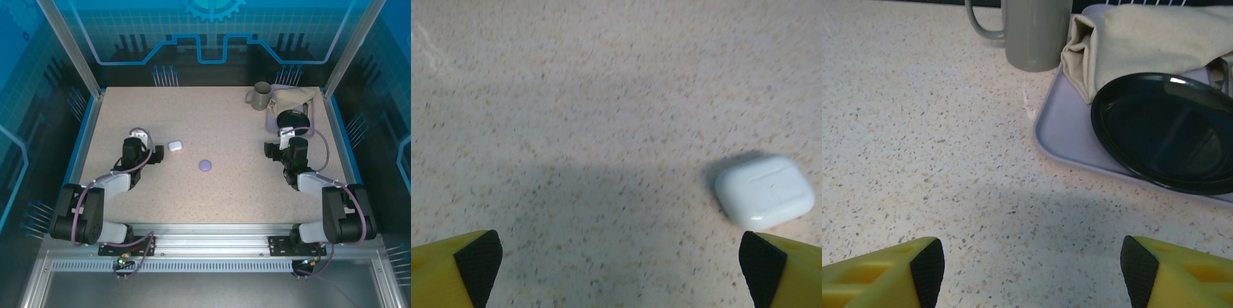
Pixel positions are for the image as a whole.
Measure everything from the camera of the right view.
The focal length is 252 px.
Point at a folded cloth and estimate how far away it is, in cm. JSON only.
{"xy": [1143, 38], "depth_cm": 30.4}
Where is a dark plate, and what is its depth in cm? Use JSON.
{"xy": [1168, 132], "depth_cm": 23.2}
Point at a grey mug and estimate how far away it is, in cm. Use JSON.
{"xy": [1031, 29], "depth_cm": 26.6}
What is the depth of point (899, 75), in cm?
30.5
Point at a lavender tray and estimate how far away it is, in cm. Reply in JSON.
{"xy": [1061, 128], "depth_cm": 24.9}
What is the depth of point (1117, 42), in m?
0.30
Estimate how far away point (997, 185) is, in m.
0.22
